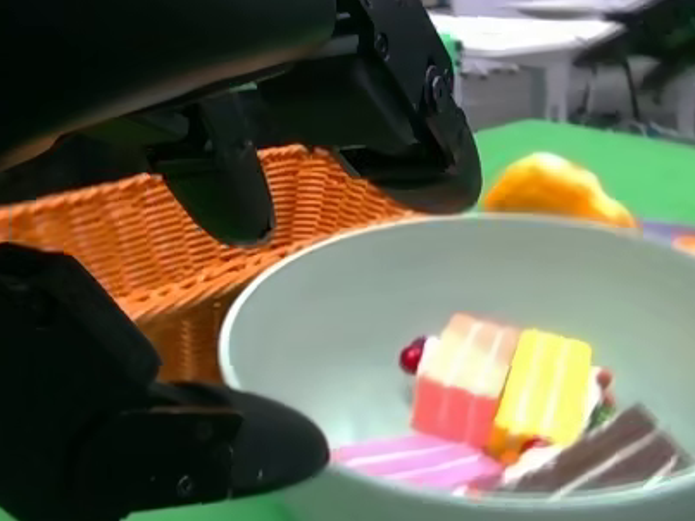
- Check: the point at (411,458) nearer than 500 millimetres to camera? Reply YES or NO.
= YES
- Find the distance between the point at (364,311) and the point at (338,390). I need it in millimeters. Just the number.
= 42
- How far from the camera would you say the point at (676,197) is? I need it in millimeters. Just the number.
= 630
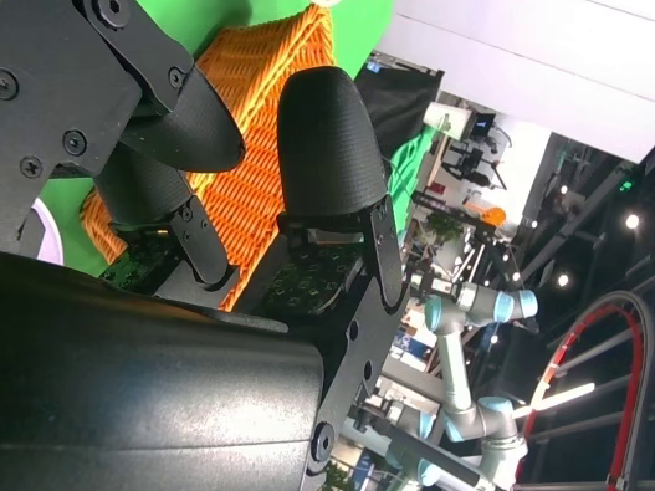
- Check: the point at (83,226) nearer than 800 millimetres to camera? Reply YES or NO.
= YES
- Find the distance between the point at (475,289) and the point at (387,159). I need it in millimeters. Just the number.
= 399
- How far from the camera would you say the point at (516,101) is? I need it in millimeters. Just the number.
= 2350
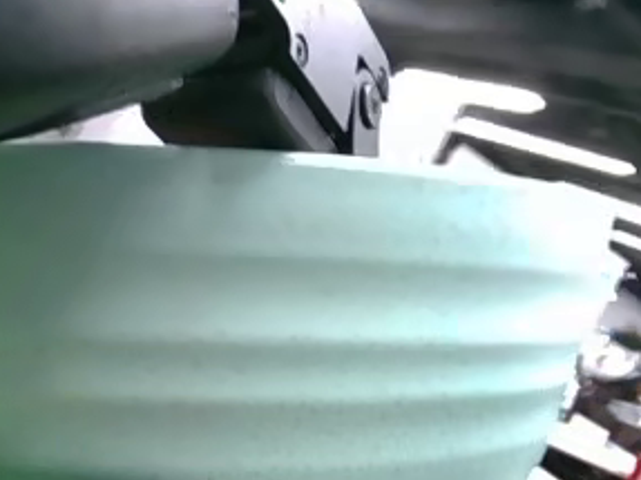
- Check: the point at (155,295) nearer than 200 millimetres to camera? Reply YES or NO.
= YES
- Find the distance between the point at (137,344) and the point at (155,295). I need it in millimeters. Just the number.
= 6
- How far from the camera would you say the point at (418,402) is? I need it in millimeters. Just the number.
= 108
